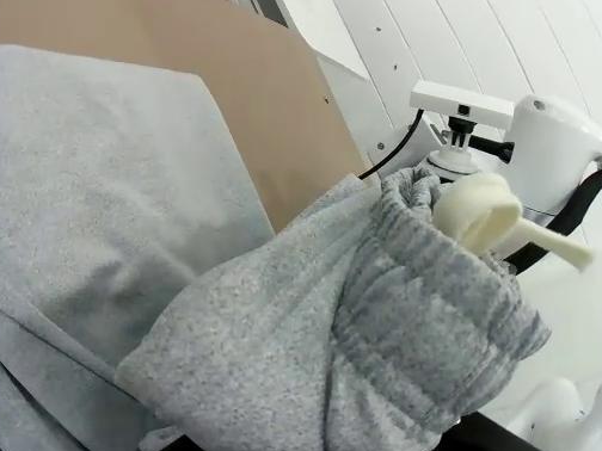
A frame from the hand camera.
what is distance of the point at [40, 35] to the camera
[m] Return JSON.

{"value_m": 0.211}

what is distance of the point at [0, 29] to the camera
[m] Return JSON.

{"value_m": 0.184}

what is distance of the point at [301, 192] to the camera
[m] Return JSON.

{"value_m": 0.461}

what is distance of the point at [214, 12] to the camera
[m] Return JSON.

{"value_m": 0.438}

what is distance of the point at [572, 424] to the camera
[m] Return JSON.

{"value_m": 0.550}

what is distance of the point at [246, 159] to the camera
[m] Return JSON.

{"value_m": 0.385}

